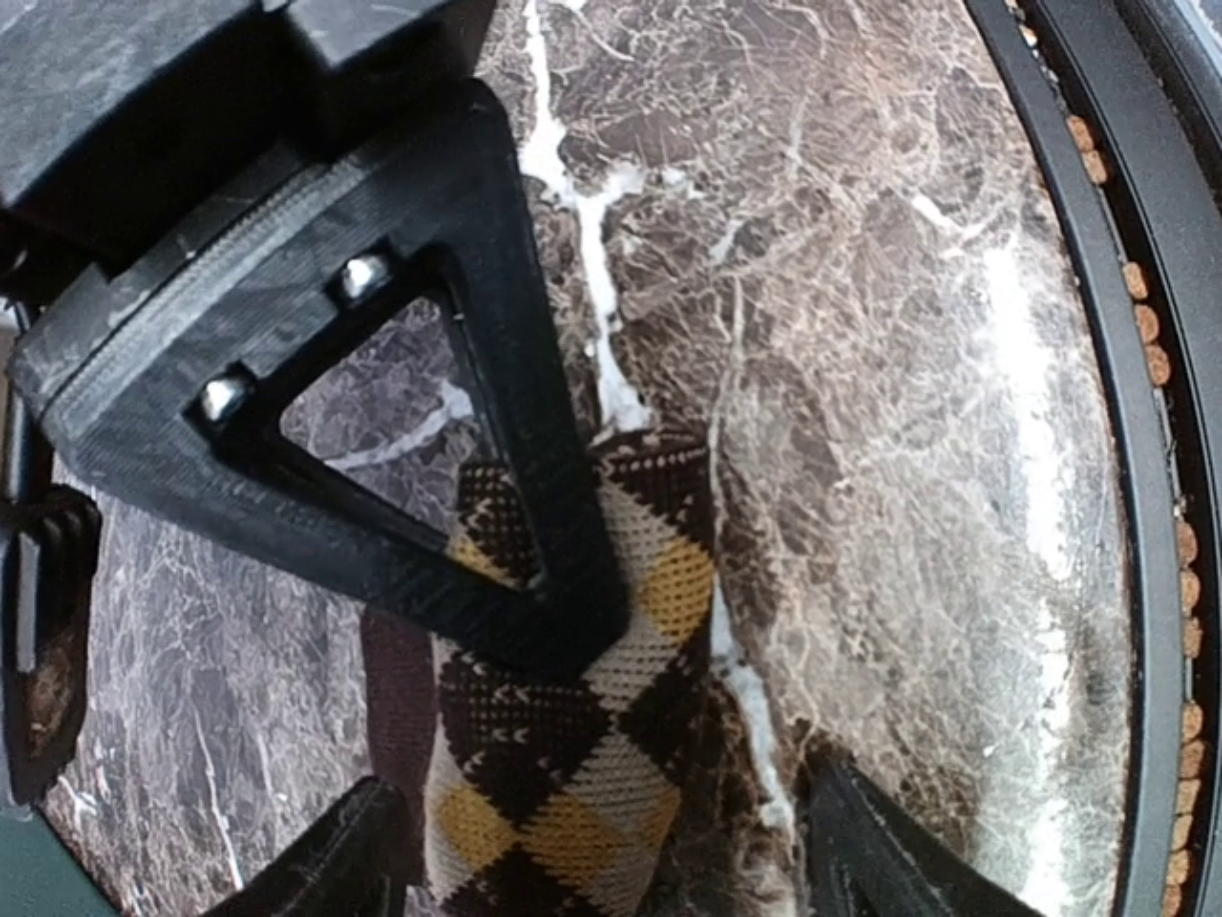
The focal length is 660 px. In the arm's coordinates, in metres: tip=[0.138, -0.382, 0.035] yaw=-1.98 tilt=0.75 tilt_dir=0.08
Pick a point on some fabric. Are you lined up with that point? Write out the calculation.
Fabric: at (554, 782)
Spot straight below the gripper: (609, 803)
Error right in the image ≈ -0.006 m
Error up in the image ≈ 0.005 m
Image right, in the arm's axes = (cos(yaw), sin(yaw)) = (cos(-1.98), sin(-1.98)) = (-0.398, -0.917)
Image up, in the arm's axes = (-sin(yaw), cos(yaw)) = (0.917, -0.398)
Move = error right × image right + error up × image up = -0.006 × (-0.398, -0.917) + 0.005 × (0.917, -0.398) = (0.007, 0.004) m
Goal = tip + move = (0.138, -0.382) + (0.007, 0.004) = (0.145, -0.378) m
Length of the move = √(0.007² + 0.004²) = 0.008 m
Lined up (within 0.02 m)? 0.008 < 0.02, so yes
